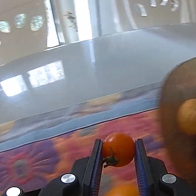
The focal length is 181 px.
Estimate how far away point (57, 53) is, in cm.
43.4
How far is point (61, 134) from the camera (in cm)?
24.8
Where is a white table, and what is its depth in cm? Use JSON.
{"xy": [89, 60], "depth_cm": 40.3}
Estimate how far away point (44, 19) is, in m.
0.552
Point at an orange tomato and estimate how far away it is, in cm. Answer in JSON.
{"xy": [118, 153], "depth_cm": 10.8}
